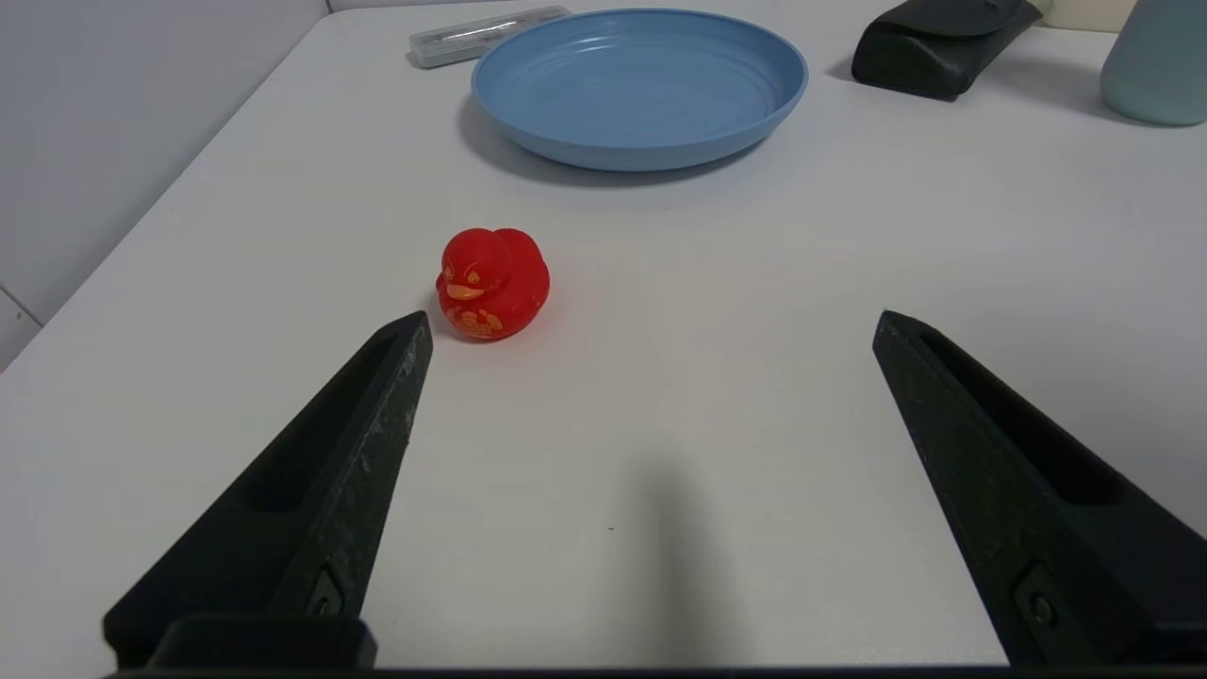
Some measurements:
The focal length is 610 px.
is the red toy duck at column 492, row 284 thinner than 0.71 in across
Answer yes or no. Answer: no
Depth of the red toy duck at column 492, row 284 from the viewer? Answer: 23.1 cm
